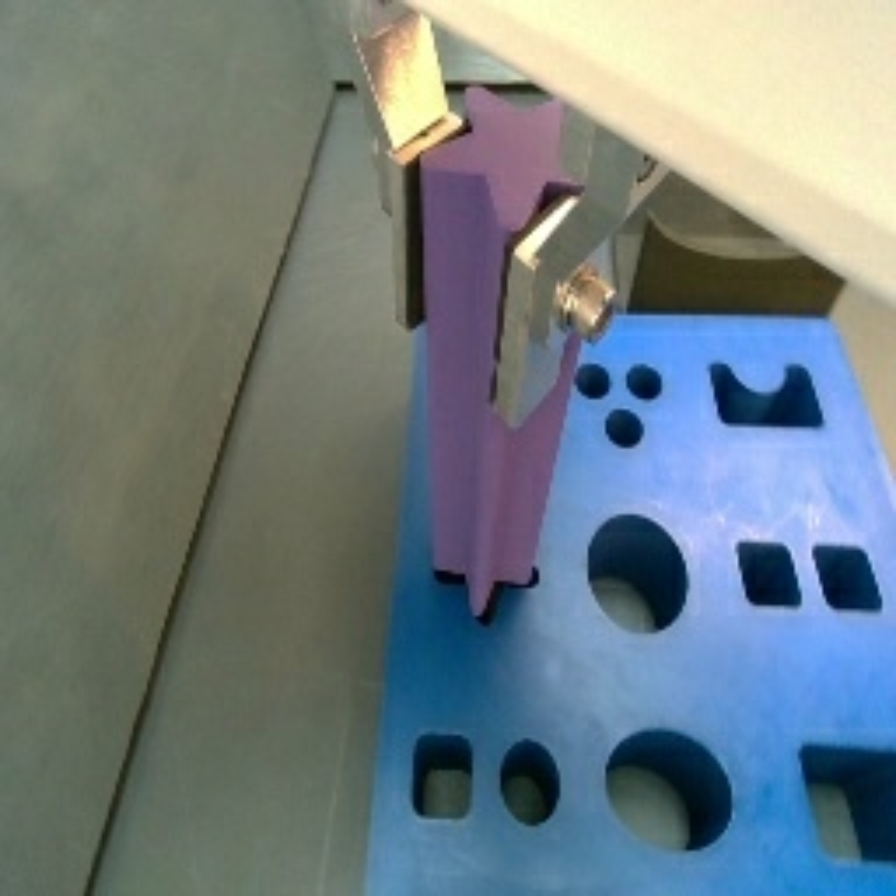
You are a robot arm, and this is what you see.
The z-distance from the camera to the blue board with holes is 21.9cm.
